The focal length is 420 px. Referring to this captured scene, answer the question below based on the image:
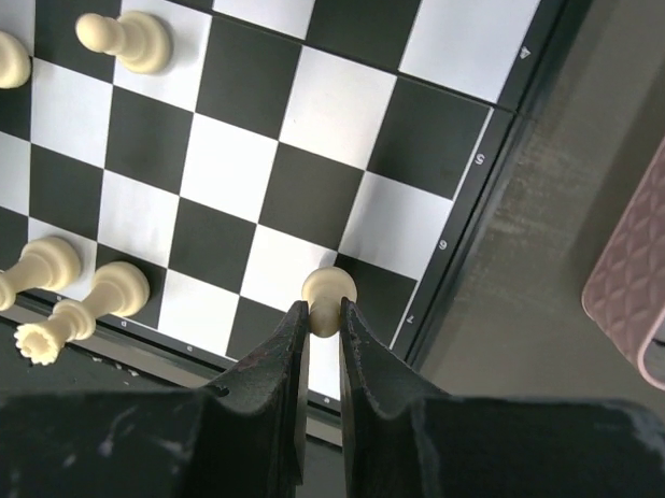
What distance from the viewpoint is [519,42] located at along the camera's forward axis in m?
0.139

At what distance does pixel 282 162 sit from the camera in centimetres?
16.6

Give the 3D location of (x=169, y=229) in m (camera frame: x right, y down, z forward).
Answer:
(-0.071, -0.008, 0.184)

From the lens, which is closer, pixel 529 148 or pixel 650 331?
pixel 650 331

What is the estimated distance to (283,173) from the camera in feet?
0.549

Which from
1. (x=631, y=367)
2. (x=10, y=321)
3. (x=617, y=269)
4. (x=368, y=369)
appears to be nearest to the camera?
(x=368, y=369)

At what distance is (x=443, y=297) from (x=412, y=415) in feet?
0.473

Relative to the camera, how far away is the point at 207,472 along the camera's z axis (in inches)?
1.23

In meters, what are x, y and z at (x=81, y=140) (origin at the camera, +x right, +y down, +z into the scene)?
(-0.106, -0.046, 0.178)

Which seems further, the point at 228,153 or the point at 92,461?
the point at 228,153

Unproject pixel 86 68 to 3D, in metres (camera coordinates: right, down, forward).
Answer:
(-0.098, -0.072, 0.167)

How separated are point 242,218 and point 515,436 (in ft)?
0.510

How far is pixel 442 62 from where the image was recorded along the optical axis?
0.145 metres

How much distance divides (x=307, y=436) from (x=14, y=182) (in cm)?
19.3

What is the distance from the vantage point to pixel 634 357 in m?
0.139

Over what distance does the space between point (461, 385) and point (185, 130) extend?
0.173m

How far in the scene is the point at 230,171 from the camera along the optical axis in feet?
0.560

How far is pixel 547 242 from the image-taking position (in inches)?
7.05

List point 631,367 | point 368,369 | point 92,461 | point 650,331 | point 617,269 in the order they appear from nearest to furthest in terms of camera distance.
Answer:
point 92,461 < point 368,369 < point 650,331 < point 617,269 < point 631,367

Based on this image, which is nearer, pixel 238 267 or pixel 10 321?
pixel 238 267

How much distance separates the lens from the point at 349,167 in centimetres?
16.2

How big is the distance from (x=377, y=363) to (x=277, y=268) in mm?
98
